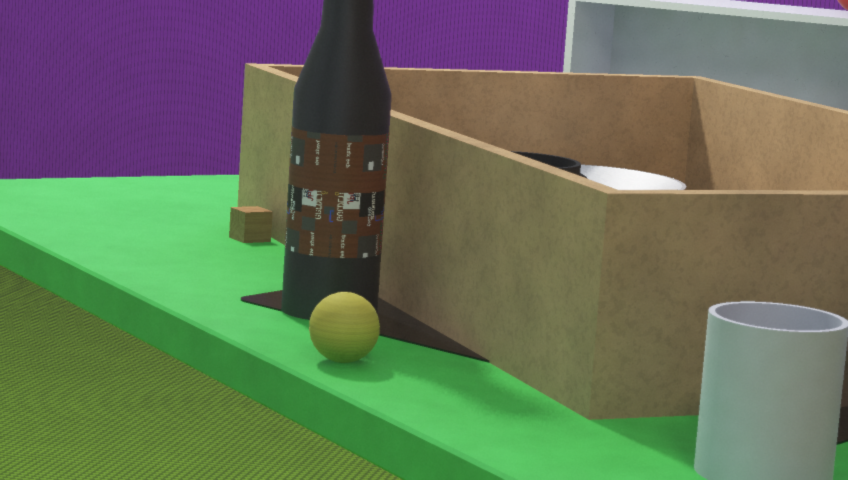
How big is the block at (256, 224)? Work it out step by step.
Actual span ≈ 3.0 cm
Edges: (230, 224), (271, 224)
Span in pixels = 271 − 230 = 41 px
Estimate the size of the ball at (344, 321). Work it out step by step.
Actual span ≈ 3.9 cm
Edges: (344, 292), (344, 362)
Span in pixels = 362 − 292 = 70 px
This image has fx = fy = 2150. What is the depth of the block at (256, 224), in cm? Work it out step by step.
Distance from the camera = focal length × actual span ÷ span in pixels = 2150 × 3.0 ÷ 41 = 157.3 cm
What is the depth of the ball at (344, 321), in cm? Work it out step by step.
Distance from the camera = focal length × actual span ÷ span in pixels = 2150 × 3.9 ÷ 70 = 119.8 cm
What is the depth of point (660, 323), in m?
1.131
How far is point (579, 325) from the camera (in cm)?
113.4
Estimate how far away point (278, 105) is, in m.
1.576
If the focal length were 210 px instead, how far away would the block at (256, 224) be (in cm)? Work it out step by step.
Distance from the camera = focal length × actual span ÷ span in pixels = 210 × 3.0 ÷ 41 = 15.4 cm
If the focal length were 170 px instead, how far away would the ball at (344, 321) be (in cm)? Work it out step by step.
Distance from the camera = focal length × actual span ÷ span in pixels = 170 × 3.9 ÷ 70 = 9.5 cm
